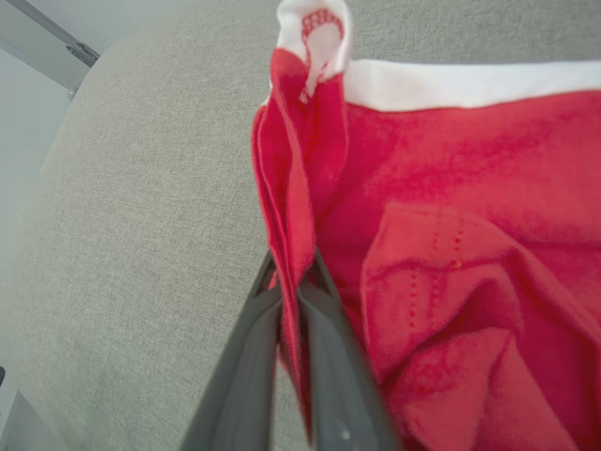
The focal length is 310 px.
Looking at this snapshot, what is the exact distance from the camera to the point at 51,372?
0.890 feet

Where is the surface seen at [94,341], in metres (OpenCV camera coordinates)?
(-0.171, 0.096, 0.242)

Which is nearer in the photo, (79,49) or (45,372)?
(45,372)

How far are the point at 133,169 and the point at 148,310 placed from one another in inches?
5.27

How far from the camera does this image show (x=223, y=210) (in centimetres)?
20.7

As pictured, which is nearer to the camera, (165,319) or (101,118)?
(165,319)

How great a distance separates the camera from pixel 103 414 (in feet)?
0.731

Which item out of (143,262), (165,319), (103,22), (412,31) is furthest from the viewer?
(103,22)

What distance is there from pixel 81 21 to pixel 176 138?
3.100 ft

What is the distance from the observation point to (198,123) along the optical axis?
24.7 cm

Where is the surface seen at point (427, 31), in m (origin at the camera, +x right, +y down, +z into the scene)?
(0.073, -0.111, 0.179)

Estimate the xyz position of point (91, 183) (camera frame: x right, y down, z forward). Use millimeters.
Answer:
(-220, -44, 308)

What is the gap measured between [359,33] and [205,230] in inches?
6.50

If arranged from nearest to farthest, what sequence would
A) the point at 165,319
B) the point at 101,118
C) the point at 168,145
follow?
the point at 165,319
the point at 168,145
the point at 101,118

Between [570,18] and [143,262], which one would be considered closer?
[570,18]

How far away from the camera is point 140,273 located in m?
0.230

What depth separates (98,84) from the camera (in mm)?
389

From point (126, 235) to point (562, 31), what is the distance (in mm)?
308

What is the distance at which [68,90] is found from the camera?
2.580 ft

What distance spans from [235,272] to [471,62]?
0.555 ft

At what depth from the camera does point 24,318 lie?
0.315 m

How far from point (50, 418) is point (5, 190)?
0.698 m

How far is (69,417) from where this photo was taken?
0.810 feet
